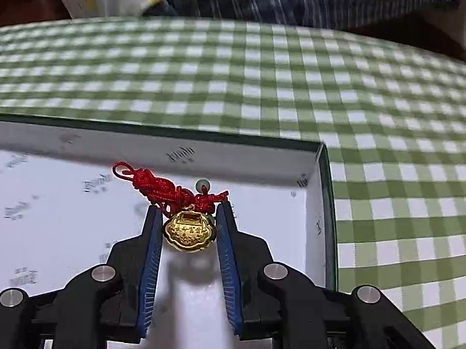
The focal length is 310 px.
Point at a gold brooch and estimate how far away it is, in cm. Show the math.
Position in the image: (189, 231)
Opposite edges: (174, 214), (206, 247)
Size in pixels = √((206 − 174)² + (247 − 214)²) = 46 px
Real size ≈ 1.9 cm
Distance from the camera = focal length × real size / size in pixels = 310 × 1.9 / 46 = 12.8 cm
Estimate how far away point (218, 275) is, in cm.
14.3
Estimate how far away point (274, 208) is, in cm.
16.4
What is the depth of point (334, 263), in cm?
10.8
